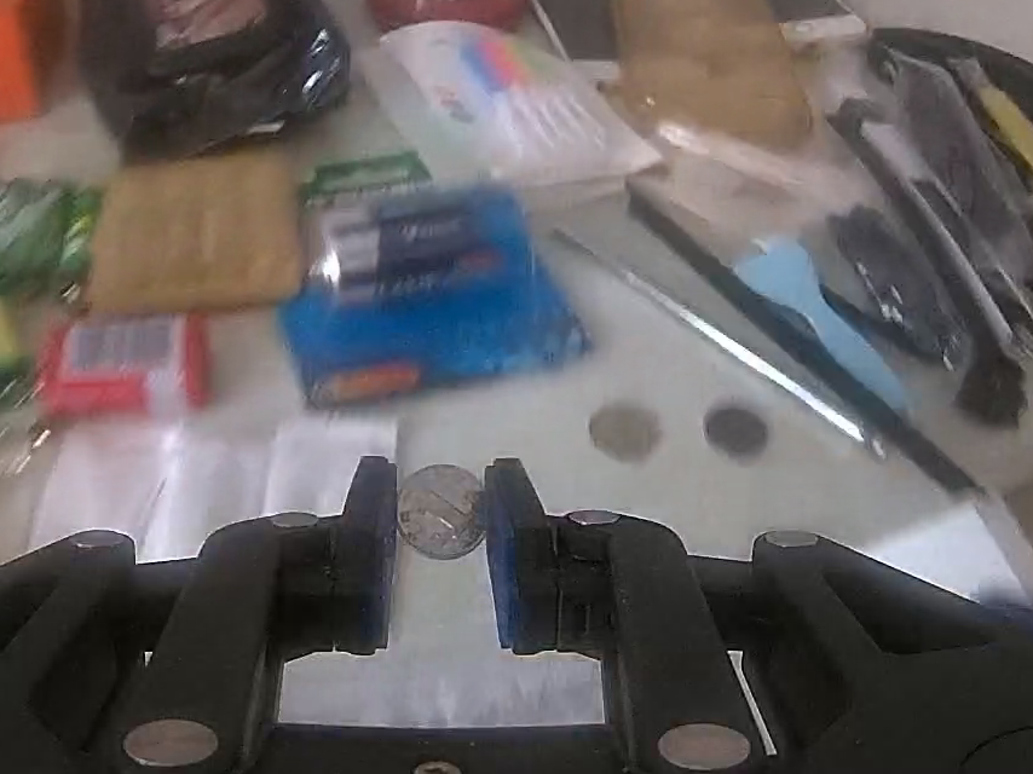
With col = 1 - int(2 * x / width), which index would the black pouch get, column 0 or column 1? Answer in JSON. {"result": "column 1"}
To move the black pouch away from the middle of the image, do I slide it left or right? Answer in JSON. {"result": "left"}
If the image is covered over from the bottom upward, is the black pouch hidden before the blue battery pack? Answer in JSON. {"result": "no"}
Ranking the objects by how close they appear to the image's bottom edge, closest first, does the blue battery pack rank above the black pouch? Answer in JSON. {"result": "yes"}
